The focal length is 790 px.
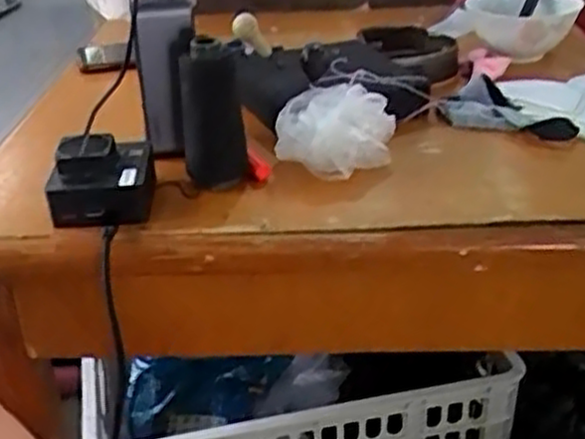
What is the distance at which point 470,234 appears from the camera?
553mm

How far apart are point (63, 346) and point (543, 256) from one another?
0.368m

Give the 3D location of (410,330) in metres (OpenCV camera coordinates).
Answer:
(0.090, 0.085, 0.601)

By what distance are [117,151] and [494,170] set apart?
30.2 centimetres

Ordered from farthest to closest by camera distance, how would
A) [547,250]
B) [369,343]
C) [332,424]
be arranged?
1. [332,424]
2. [369,343]
3. [547,250]

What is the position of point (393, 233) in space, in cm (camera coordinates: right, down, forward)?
(7.1, 1.0, 56.1)

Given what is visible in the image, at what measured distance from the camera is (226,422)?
87.5 centimetres

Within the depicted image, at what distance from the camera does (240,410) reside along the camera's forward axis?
35.02 inches

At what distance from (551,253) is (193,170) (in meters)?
0.276

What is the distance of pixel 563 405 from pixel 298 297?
582mm

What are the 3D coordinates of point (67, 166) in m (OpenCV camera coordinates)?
(-0.167, -0.039, 0.589)

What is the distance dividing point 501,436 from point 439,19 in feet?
1.804

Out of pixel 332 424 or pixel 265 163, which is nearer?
pixel 265 163

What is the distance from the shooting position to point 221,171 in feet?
2.039

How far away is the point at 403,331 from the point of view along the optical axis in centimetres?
60.2

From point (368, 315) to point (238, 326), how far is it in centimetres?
10.0

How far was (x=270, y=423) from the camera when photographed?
844 millimetres

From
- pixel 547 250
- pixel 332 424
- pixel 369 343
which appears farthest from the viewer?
pixel 332 424

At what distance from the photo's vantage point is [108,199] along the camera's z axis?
0.579 meters

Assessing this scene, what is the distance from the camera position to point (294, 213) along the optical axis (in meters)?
0.592

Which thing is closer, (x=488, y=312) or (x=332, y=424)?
(x=488, y=312)

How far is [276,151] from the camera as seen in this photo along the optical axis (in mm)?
668
